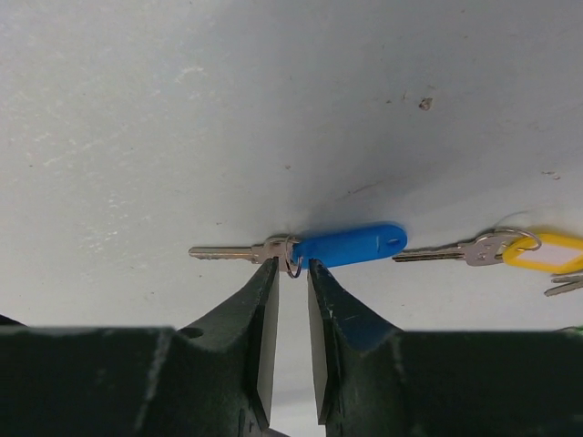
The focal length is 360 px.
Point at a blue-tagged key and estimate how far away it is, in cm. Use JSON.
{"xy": [375, 241], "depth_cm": 14.6}
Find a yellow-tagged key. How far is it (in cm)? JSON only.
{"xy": [559, 255], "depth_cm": 15.3}
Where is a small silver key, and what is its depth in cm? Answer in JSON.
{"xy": [480, 252], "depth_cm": 15.4}
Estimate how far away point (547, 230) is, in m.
0.145
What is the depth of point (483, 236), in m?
0.147
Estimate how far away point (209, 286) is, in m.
0.182
